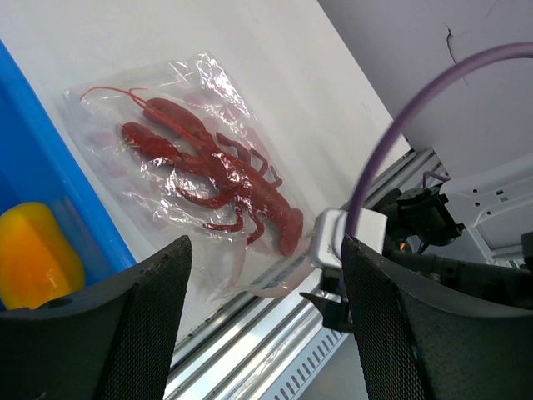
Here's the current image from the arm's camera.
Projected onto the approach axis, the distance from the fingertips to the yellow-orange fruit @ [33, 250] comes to 5.9 centimeters.
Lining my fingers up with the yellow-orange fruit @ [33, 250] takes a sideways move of 19.6 centimeters to the left.
